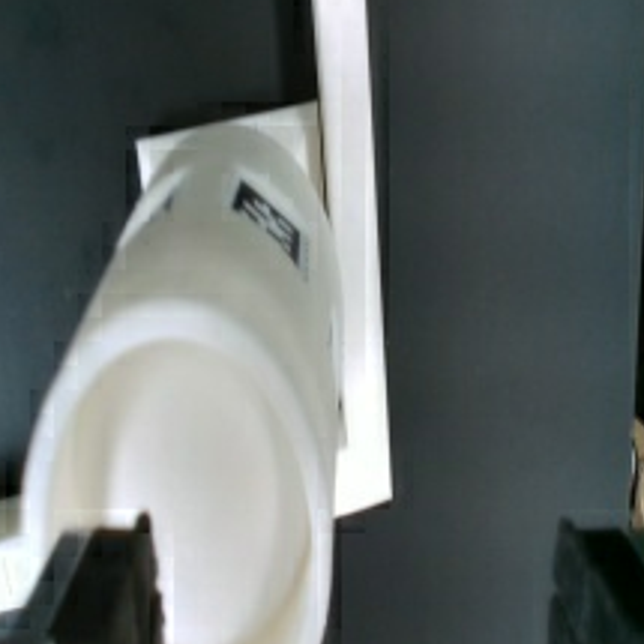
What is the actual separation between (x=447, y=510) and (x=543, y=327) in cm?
7.7

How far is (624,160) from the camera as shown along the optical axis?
0.246 meters

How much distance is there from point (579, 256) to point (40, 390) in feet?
0.923

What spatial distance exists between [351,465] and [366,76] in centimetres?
10.0

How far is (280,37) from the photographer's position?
22.4 cm

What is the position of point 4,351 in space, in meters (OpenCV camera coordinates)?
(-0.158, 0.008, 0.236)

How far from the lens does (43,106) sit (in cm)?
22.0

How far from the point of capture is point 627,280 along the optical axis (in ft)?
0.839

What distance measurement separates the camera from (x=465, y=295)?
0.250 meters

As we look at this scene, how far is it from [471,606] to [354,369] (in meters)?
0.124

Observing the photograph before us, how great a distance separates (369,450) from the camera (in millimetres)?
225

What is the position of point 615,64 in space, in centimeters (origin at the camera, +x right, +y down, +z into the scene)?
(14.8, -7.3, 23.8)

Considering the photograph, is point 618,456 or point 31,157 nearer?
point 31,157

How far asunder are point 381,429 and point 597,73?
0.149 meters

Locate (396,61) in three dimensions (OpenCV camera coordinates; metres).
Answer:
(0.036, -0.071, 0.229)

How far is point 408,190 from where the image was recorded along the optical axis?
239mm

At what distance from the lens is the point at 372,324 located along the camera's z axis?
21.6 centimetres

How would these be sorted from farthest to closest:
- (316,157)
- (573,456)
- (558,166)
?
1. (573,456)
2. (558,166)
3. (316,157)

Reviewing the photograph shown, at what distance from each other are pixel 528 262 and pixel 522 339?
0.079 feet

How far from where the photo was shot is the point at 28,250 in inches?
9.03

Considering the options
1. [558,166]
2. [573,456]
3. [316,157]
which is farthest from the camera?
[573,456]

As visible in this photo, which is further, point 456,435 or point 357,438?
point 456,435

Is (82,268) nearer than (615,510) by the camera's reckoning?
Yes
